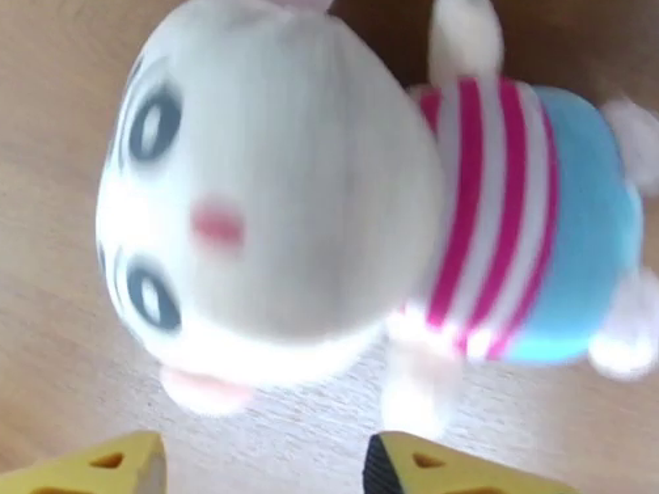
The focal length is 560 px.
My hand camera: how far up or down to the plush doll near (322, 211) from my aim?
2.8 centimeters up

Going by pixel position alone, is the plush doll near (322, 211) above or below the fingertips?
above

